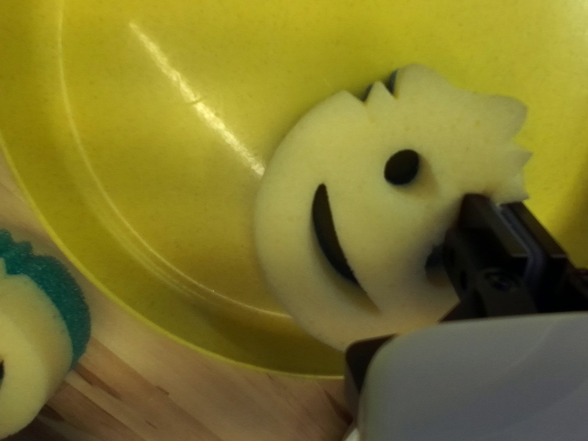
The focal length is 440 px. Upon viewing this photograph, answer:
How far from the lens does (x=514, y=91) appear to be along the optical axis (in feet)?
0.560

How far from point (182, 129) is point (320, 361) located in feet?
0.394

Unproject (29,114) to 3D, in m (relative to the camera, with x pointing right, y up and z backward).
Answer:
(-0.103, 0.041, -0.177)

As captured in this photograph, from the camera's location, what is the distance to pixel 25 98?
17.4 cm

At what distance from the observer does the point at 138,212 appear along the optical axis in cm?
20.0

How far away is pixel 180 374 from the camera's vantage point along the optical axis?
0.239 metres

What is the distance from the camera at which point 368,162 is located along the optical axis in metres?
0.156

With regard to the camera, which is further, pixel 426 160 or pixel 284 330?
pixel 284 330

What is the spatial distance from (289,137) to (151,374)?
0.515 ft

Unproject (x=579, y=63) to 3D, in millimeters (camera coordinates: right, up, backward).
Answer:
(110, 60, -165)

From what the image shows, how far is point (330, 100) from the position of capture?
6.20 inches

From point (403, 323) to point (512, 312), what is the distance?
2.85 inches

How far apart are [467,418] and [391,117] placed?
11.1 cm

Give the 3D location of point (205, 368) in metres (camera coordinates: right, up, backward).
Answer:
(-0.047, -0.079, -0.236)

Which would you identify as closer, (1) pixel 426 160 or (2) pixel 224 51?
(1) pixel 426 160

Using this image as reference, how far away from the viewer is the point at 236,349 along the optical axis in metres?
0.203

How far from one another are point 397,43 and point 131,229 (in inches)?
5.45

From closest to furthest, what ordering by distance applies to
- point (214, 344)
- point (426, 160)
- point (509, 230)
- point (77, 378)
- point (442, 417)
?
point (442, 417)
point (509, 230)
point (426, 160)
point (214, 344)
point (77, 378)

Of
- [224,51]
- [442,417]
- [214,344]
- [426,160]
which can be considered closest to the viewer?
[442,417]

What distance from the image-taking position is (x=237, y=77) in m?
0.177

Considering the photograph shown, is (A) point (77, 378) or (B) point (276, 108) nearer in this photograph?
(B) point (276, 108)

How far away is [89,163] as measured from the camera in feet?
0.631

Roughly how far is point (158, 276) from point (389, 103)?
129 mm
